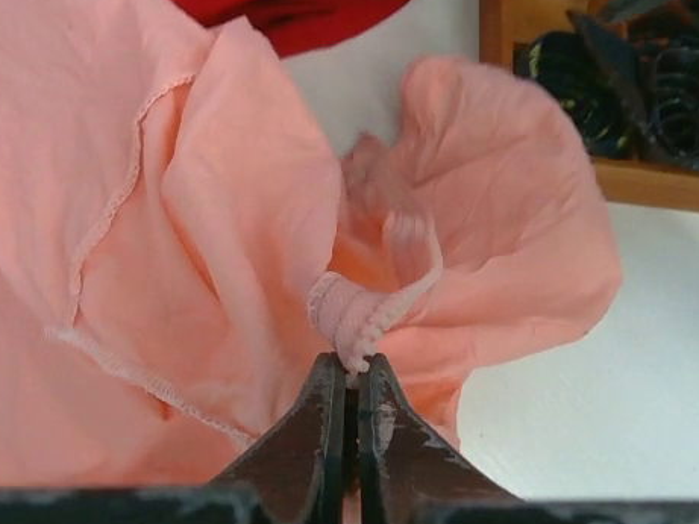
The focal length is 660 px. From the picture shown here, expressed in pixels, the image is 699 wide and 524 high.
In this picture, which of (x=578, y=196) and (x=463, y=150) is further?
(x=463, y=150)

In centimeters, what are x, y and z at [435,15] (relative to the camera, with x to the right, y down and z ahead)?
(6.5, -18.4, 49.4)

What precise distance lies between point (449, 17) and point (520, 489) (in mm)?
340

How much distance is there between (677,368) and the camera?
42.9 cm

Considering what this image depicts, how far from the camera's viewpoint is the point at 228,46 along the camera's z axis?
23.6 cm

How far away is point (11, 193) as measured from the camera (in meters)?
0.277

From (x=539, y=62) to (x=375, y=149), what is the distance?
0.385 feet

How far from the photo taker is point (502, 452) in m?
0.395

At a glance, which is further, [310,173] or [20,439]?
[20,439]

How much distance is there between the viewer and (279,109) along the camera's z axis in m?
0.237

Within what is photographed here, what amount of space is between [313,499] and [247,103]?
18.5cm

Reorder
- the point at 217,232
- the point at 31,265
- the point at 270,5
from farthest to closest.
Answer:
the point at 270,5 → the point at 31,265 → the point at 217,232

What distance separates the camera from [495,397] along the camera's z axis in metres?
0.405

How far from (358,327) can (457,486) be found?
6.7 cm

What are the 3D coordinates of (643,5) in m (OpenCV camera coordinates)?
(0.083, -0.072, 0.184)

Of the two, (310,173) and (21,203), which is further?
(21,203)

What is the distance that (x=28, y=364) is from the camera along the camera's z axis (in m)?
0.327

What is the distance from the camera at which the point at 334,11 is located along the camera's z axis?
44.4 cm

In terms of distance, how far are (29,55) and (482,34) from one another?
324 millimetres

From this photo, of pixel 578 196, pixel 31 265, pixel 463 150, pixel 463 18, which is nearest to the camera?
pixel 31 265

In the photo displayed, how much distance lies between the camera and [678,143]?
421mm

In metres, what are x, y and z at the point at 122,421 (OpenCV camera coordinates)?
(-0.112, 0.079, 0.323)

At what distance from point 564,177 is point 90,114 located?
21.6cm
